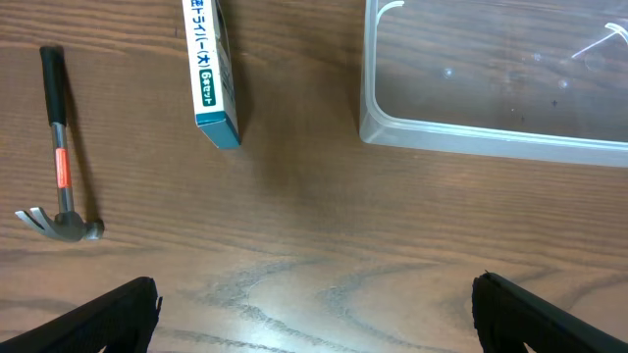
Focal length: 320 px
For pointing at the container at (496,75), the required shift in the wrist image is up.
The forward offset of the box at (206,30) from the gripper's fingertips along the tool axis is seven inches.
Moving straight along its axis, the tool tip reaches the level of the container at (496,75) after ten inches.
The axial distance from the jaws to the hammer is five inches.
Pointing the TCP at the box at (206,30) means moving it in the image up.
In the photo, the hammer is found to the left of the gripper.
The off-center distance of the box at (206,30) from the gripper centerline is three inches left.
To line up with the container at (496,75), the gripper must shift right.
